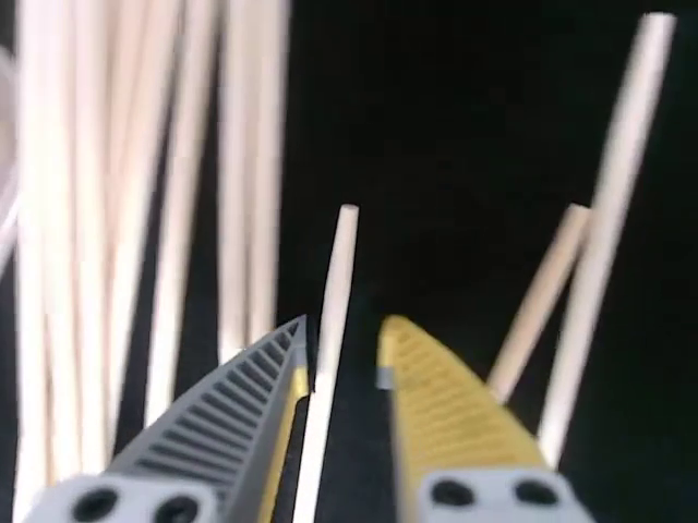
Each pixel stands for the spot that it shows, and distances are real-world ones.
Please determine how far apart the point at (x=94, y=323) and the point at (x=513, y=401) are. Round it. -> 0.11 m
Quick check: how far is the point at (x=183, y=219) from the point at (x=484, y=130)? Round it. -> 0.08 m
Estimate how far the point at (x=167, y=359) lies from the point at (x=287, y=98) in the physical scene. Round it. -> 0.08 m
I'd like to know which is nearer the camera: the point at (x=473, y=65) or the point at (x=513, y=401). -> The point at (x=473, y=65)
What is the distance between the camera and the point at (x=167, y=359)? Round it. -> 0.14 m
